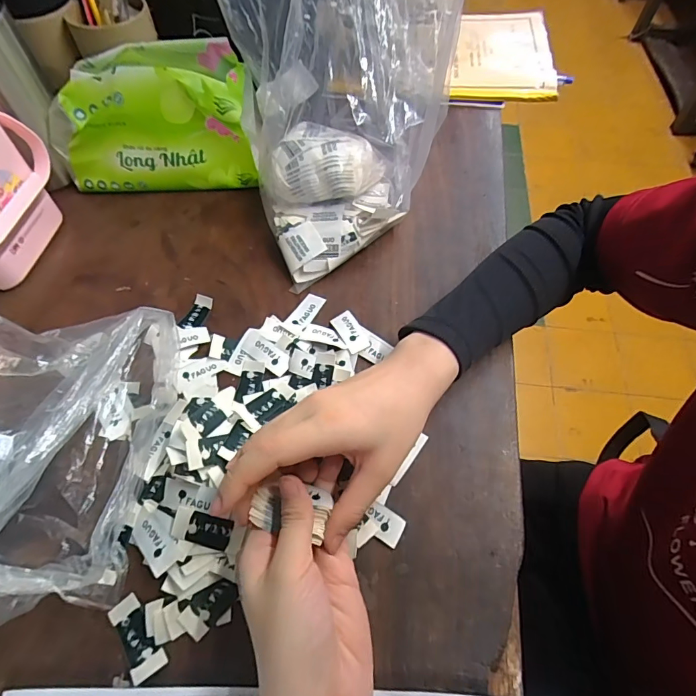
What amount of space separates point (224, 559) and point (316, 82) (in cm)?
46.0

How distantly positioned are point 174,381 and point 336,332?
14.1cm

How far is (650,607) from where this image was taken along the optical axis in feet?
1.11

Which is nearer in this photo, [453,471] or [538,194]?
[453,471]

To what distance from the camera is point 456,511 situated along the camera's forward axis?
0.31m

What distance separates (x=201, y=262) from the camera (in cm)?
42.1

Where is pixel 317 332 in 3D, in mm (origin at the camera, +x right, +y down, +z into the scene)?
(-27, -14, 377)

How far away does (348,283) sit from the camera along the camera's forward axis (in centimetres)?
40.9

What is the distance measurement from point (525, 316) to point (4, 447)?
396mm

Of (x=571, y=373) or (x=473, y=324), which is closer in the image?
(x=473, y=324)

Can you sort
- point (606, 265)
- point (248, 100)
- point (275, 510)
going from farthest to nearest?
point (248, 100), point (606, 265), point (275, 510)

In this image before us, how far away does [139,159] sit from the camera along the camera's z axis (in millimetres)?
435

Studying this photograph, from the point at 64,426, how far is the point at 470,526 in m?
0.28

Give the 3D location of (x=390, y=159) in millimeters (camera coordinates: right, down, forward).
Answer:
(48, -214, 491)

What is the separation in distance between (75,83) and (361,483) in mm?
448

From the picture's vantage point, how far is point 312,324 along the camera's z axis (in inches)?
15.07

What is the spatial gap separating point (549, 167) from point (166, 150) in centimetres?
154.9

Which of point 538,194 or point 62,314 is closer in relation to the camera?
point 62,314

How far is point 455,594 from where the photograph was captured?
28.0 centimetres

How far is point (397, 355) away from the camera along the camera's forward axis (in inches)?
12.20

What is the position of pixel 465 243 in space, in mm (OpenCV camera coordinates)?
(118, -106, 436)

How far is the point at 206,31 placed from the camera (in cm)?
49.1

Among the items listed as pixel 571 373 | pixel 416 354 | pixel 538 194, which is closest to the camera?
pixel 416 354
